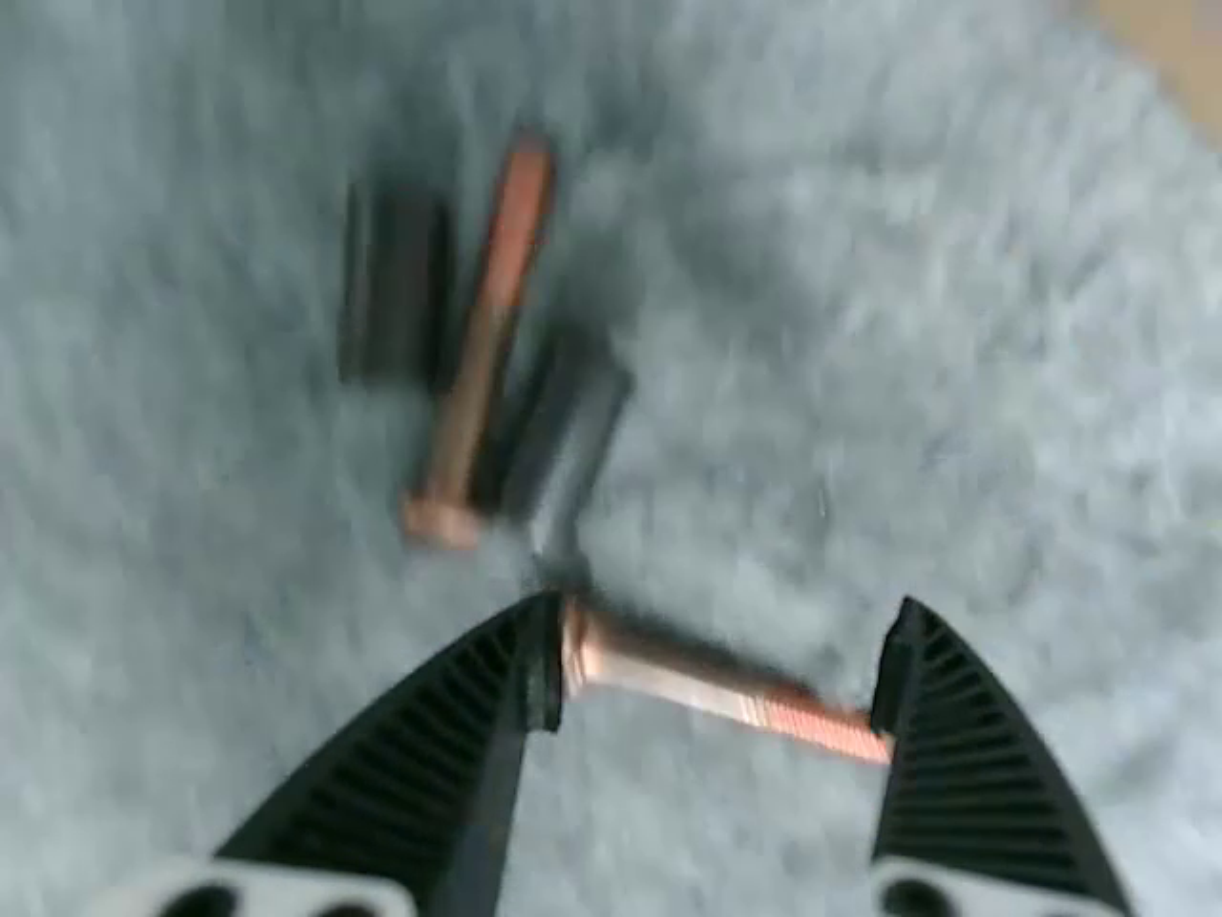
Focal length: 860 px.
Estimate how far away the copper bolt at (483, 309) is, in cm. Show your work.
Physical span ~ 7.6 cm
Endpoints: (435, 544), (519, 140)
Span in pixels = sqrt((519 - 435)**2 + (544 - 140)**2) = 413 px
Distance = focal length * physical span / span in pixels = 860 * 7.6 / 413 = 15.8 cm
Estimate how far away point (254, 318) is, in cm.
16.7
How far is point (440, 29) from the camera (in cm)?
15.8
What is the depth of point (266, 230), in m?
0.164
